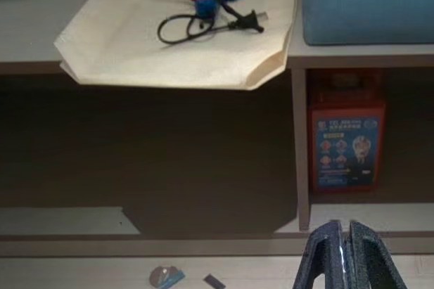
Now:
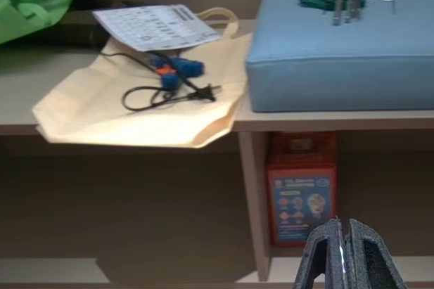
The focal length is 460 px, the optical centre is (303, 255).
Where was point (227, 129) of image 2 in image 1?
[282, 67]
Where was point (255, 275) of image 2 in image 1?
[296, 224]
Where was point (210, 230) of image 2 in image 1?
[242, 174]
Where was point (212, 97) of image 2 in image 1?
[257, 27]
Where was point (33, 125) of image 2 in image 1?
[56, 62]
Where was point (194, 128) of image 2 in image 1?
[245, 66]
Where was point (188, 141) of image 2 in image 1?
[239, 82]
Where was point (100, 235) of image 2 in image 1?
[123, 181]
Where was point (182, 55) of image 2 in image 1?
out of view
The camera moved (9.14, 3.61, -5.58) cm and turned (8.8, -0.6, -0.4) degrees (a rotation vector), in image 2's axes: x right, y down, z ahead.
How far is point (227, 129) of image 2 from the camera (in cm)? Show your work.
Match in image 1: (282, 67)
Lens distortion: small
Without the rotation = (282, 67) rotated by (-8.8, 0.6, 0.4) degrees = (289, 145)
Parallax in x = 289 - 227 = 62 px
Pixels from centre = 289 - 303 = -14 px
Depth = (focal length * move right - pixels from centre * move ahead) / parallax = (460 * 9.14 - (-14) * (-5.58)) / 62 = (4204.4 - 78.12) / 62 = 4126.28 / 62 = 66.6 cm
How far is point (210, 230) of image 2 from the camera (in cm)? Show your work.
Match in image 1: (242, 174)
Lens distortion: small
Without the rotation = (242, 174) rotated by (-8.8, 0.6, 0.4) degrees = (248, 245)
Parallax in x = 248 - 210 = 38 px
Pixels from centre = 248 - 303 = -55 px
Depth = (focal length * move right - pixels from centre * move ahead) / parallax = (460 * 9.14 - (-55) * (-5.58)) / 38 = (4204.4 - 306.9) / 38 = 3897.5 / 38 = 102.6 cm
